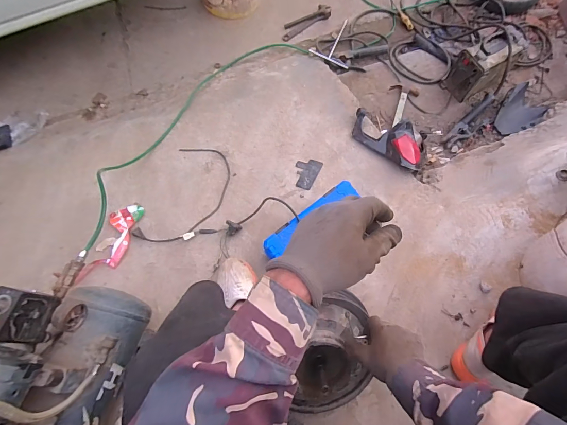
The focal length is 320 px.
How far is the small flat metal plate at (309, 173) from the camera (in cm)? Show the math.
Edge pixels: (309, 160), (309, 190)
Real span across the view: about 10.0 cm
Span in the image = 190 - 160 = 30 px
Distance = focal length * real span / span in the image = 320 * 10.0 / 30 = 106.7 cm
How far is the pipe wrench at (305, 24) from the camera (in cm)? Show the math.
Edge pixels: (282, 37), (331, 9)
Real span across the view: about 25.9 cm
Span in the image = sqrt((331 - 282)^2 + (37 - 9)^2) = 56 px
Distance = focal length * real span / span in the image = 320 * 25.9 / 56 = 148.0 cm
